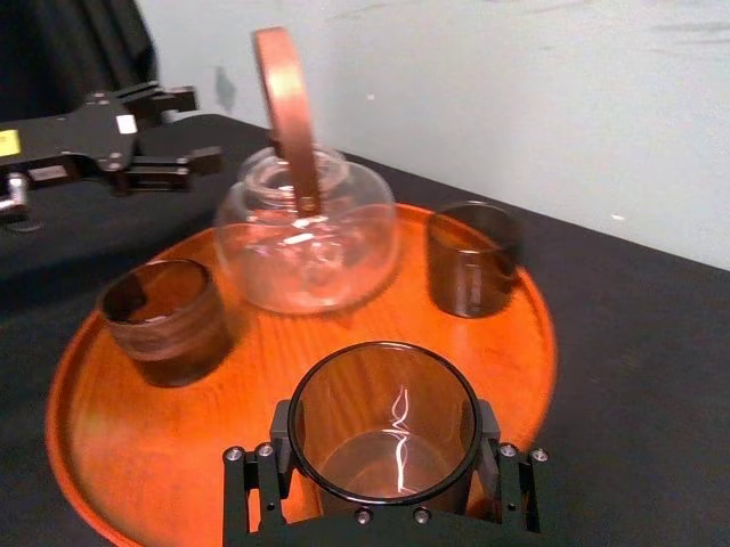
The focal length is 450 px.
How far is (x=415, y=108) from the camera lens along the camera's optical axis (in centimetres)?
49.3

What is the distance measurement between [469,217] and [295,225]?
12.5 cm

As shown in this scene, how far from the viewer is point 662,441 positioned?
23.7 cm

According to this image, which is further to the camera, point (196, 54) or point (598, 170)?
point (196, 54)

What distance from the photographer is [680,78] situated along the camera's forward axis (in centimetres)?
31.2

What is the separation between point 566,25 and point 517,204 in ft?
0.545

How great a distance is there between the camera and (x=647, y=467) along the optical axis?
8.93 inches

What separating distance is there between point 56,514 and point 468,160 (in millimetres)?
443

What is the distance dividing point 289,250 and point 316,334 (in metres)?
0.064

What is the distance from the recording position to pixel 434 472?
183 mm

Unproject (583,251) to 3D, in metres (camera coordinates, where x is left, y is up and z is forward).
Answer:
(-0.182, 0.025, 0.377)

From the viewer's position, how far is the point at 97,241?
0.466 m

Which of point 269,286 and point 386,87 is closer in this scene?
point 269,286

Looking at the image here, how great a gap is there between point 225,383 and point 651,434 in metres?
0.253

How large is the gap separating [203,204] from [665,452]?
475 millimetres

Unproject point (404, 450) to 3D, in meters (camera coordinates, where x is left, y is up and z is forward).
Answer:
(-0.016, -0.073, 0.191)

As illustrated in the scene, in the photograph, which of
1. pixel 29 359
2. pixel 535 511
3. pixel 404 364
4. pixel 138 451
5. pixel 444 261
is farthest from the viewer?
pixel 29 359

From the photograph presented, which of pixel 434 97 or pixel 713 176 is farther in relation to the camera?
pixel 434 97

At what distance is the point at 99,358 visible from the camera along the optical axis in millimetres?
319

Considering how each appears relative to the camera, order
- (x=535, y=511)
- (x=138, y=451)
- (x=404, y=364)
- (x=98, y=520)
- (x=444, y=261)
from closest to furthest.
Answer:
(x=535, y=511)
(x=404, y=364)
(x=98, y=520)
(x=138, y=451)
(x=444, y=261)

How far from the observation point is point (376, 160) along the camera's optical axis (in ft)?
1.896

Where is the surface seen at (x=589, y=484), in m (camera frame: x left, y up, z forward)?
(-0.111, -0.102, 0.223)

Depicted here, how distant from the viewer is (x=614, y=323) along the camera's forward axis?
1.010ft
